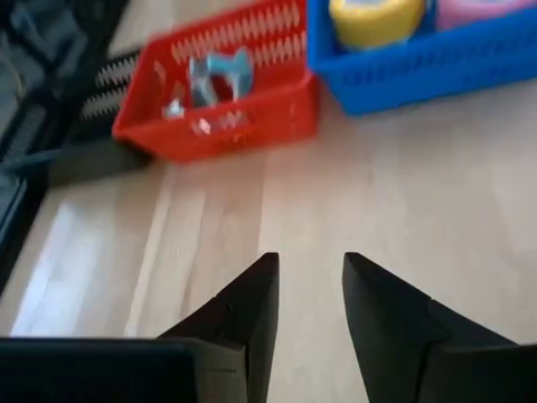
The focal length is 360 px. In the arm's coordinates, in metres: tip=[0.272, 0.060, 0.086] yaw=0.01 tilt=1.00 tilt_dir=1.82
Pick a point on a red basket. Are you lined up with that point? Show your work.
Red basket: at (258, 121)
Going straight down, the gripper lands at: (364, 344)
Gap right in the picture ≈ -0.045 m
Gap up in the picture ≈ 0.141 m
Picture right, in the arm's axes = (cos(yaw), sin(yaw)) = (cos(0.01), sin(0.01)) = (1.000, 0.010)
Picture up, in the arm's axes = (-sin(yaw), cos(yaw)) = (-0.010, 1.000)
Move = gap right × picture right + gap up × picture up = -0.045 × (1.000, 0.010) + 0.141 × (-0.010, 1.000) = (-0.046, 0.141) m
New position = tip + move = (0.272, 0.060) + (-0.046, 0.141) = (0.226, 0.201) m
Distance to move = √((-0.046)² + 0.141²) = 0.148 m
Lined up (within 0.02 m)? 0.148 ≥ 0.02, so no
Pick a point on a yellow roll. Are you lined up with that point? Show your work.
Yellow roll: at (376, 22)
Going straight down, the gripper lands at: (364, 344)
Gap right in the picture ≈ 0.044 m
Gap up in the picture ≈ 0.183 m
Picture right, in the arm's axes = (cos(yaw), sin(yaw)) = (cos(0.01), sin(0.01)) = (1.000, 0.010)
Picture up, in the arm's axes = (-sin(yaw), cos(yaw)) = (-0.010, 1.000)
Move = gap right × picture right + gap up × picture up = 0.044 × (1.000, 0.010) + 0.183 × (-0.010, 1.000) = (0.042, 0.183) m
New position = tip + move = (0.272, 0.060) + (0.042, 0.183) = (0.314, 0.243) m
Distance to move = √(0.042² + 0.183²) = 0.188 m
Lined up (within 0.02 m)? 0.188 ≥ 0.02, so no
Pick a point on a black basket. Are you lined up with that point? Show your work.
Black basket: at (67, 132)
Going straight down, the gripper lands at: (364, 344)
Gap right in the picture ≈ -0.280 m
Gap up in the picture ≈ 0.240 m
Picture right, in the arm's axes = (cos(yaw), sin(yaw)) = (cos(0.01), sin(0.01)) = (1.000, 0.010)
Picture up, in the arm's axes = (-sin(yaw), cos(yaw)) = (-0.010, 1.000)
Move = gap right × picture right + gap up × picture up = -0.280 × (1.000, 0.010) + 0.240 × (-0.010, 1.000) = (-0.282, 0.237) m
New position = tip + move = (0.272, 0.060) + (-0.282, 0.237) = (-0.010, 0.297) m
Distance to move = √((-0.282)² + 0.237²) = 0.368 m
Lined up (within 0.02 m)? 0.368 ≥ 0.02, so no
